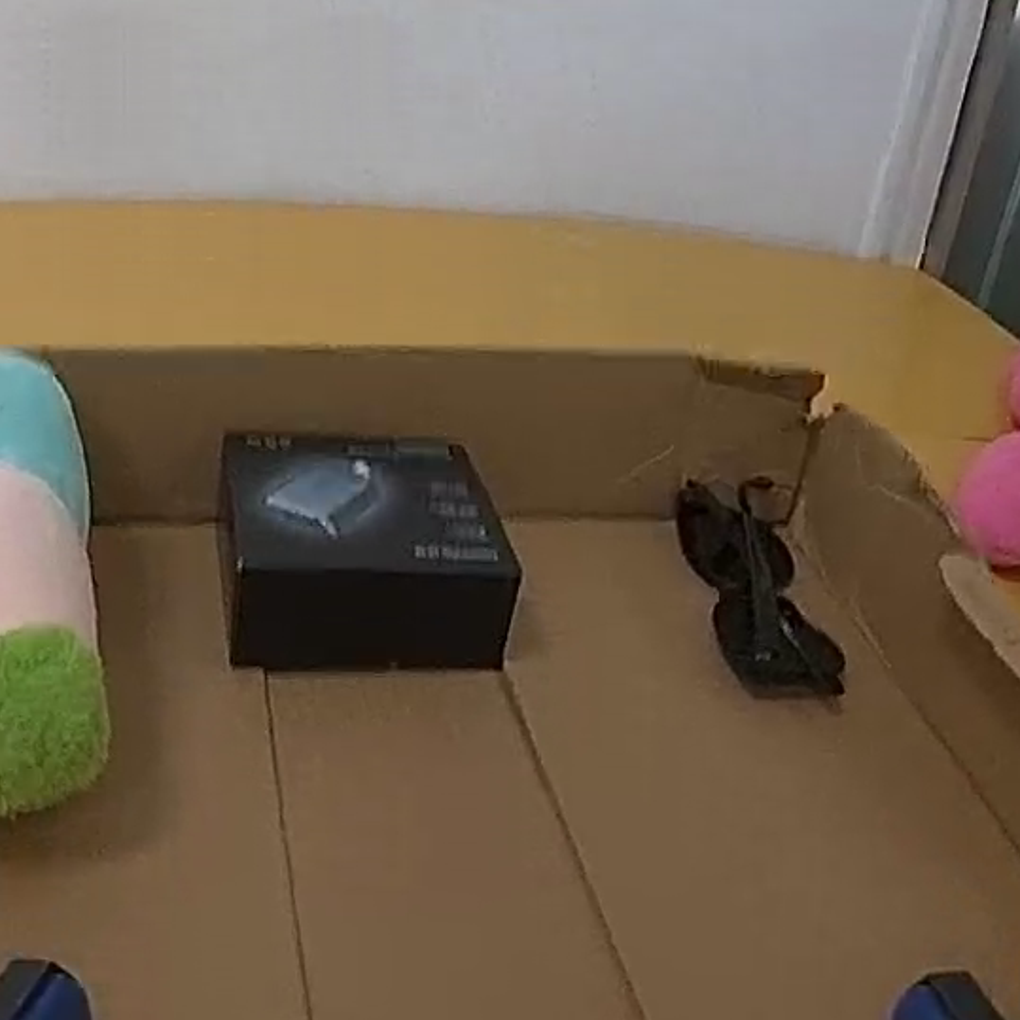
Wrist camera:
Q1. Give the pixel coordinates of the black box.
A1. (369, 578)

